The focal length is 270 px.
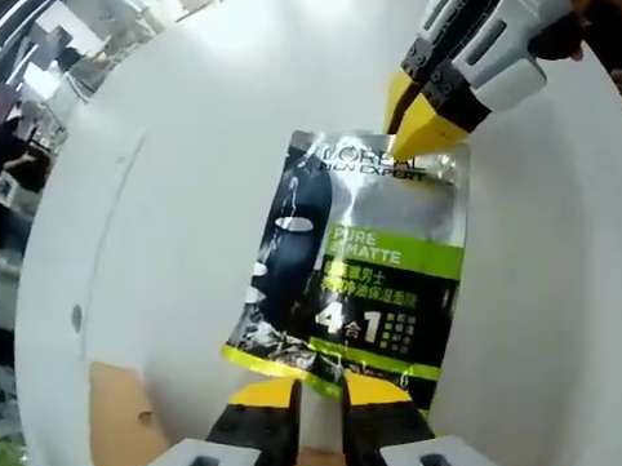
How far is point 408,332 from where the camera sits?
12.5 centimetres

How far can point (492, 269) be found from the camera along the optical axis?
123mm

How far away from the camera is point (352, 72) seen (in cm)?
20.4

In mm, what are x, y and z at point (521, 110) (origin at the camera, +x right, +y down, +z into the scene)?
(157, -98, 144)

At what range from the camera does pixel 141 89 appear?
1.232 feet

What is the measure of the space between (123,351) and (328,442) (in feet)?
0.65

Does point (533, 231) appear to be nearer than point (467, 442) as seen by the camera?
No

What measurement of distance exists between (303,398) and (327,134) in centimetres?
17.0

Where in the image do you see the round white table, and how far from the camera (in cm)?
(182, 141), 24.9 cm

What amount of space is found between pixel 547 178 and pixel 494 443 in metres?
0.16

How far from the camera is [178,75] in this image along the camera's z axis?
1.069ft

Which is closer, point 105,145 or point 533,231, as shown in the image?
point 533,231

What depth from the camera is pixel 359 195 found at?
15.9 centimetres

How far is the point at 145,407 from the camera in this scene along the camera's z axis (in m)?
0.11

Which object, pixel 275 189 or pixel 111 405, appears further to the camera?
pixel 275 189

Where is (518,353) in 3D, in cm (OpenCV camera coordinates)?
(11.0, 6.1, 10.3)

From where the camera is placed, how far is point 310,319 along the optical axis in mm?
144

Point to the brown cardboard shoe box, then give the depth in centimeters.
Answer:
[123,420], 8.1 centimeters

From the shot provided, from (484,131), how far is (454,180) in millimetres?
50
